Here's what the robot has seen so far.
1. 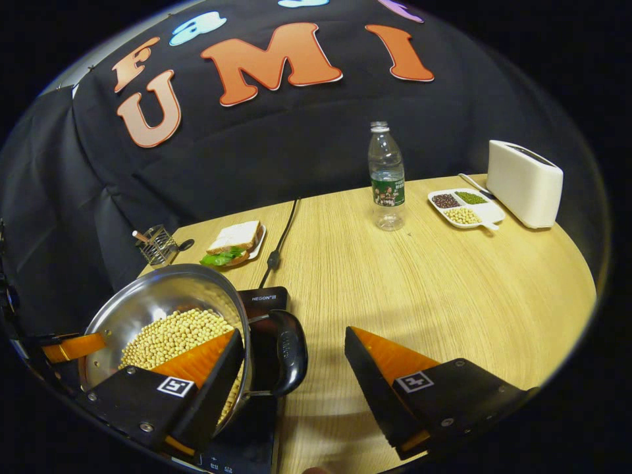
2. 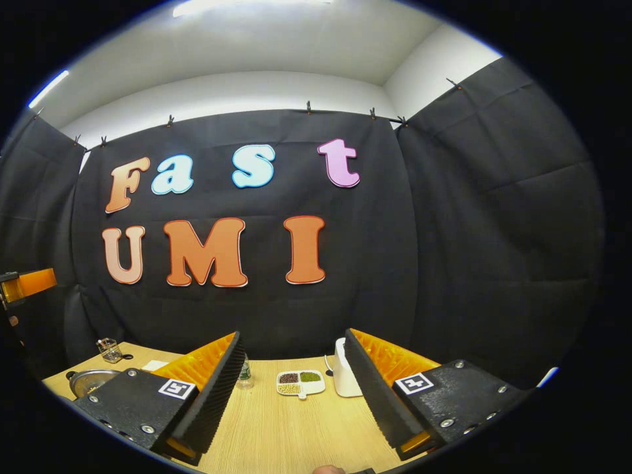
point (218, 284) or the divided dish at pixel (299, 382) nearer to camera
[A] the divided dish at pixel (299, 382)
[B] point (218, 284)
A
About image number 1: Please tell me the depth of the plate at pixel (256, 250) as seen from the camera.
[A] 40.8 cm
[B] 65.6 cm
A
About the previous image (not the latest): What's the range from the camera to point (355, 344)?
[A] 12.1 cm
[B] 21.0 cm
A
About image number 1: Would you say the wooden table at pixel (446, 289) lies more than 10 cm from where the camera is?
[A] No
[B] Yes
B
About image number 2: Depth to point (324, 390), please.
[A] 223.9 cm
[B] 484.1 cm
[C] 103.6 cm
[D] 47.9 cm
D
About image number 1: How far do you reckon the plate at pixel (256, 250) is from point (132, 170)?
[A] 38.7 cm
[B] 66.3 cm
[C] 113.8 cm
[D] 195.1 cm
B
